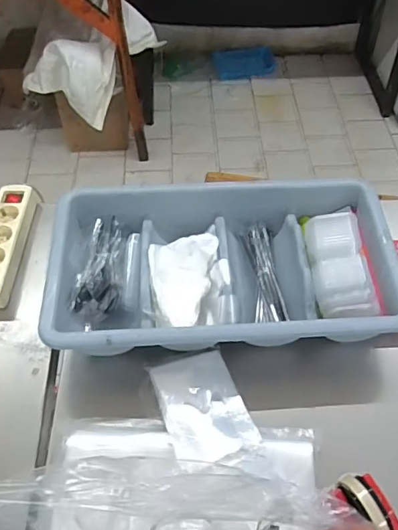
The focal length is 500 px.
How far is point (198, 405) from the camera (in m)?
0.652
